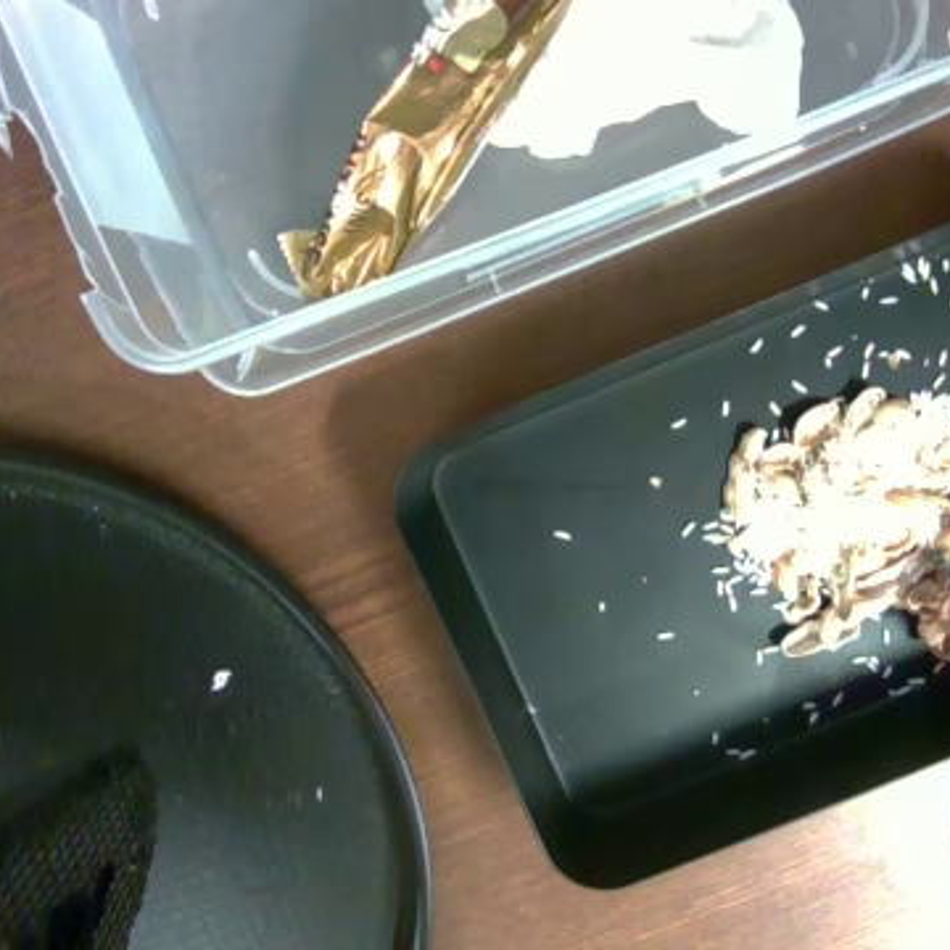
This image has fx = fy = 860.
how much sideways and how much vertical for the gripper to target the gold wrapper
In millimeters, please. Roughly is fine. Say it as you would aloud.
thirty-seven millimetres left / sixty-seven millimetres up
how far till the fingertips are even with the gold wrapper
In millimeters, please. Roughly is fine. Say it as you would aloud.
two hundred thirty-three millimetres
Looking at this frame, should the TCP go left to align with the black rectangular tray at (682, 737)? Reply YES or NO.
NO
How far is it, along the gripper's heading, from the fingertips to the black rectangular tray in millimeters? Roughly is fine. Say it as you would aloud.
two hundred eight millimetres
